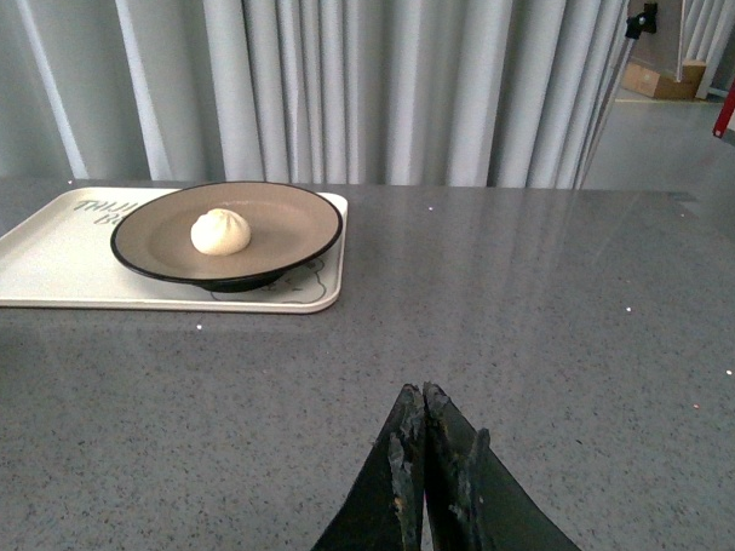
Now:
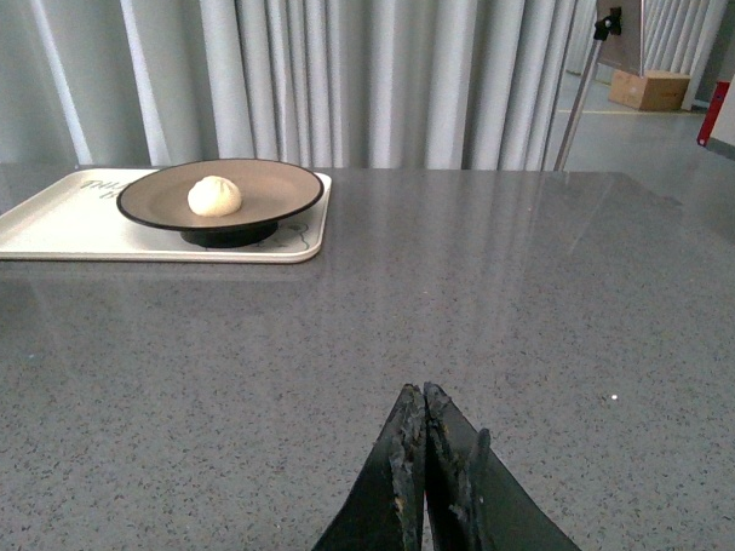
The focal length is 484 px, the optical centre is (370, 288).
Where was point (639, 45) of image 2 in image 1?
[678, 45]
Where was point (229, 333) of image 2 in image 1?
[240, 413]
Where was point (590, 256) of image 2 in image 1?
[641, 303]
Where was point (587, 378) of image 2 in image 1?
[661, 481]
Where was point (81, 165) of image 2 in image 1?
[76, 179]
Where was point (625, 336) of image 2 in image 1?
[696, 417]
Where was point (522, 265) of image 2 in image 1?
[567, 316]
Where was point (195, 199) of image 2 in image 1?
[199, 236]
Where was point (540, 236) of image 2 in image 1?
[583, 276]
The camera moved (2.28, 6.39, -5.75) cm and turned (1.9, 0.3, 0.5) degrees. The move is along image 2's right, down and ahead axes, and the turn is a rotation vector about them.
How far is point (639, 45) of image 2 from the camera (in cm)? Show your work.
Match in image 1: (678, 45)
Lens distortion: small
With the camera's turn undone = (678, 45) rotated by (-1.9, -0.3, -0.5) degrees = (668, 63)
Disparity in x = 668 - 639 = 29 px
Pixels from centre = 668 - 370 = 298 px
Depth = (focal length * move right - pixels from centre * move ahead) / disparity = (484 * 2.28 - 298 * (-5.75)) / 29 = (1103.52 - (-1713.5)) / 29 = 2817.02 / 29 = 97.1 cm
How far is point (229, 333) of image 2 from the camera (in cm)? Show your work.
Match in image 1: (240, 413)
Lens distortion: small
With the camera's turn undone = (240, 413) rotated by (-1.9, -0.3, -0.5) degrees = (237, 432)
Disparity in y = 432 - 333 = 99 px
Pixels from centre = 432 - 288 = 144 px
Depth = (focal length * move down - pixels from centre * move ahead) / disparity = (484 * 6.39 - 144 * (-5.75)) / 99 = (3092.76 - (-828)) / 99 = 3920.76 / 99 = 39.6 cm
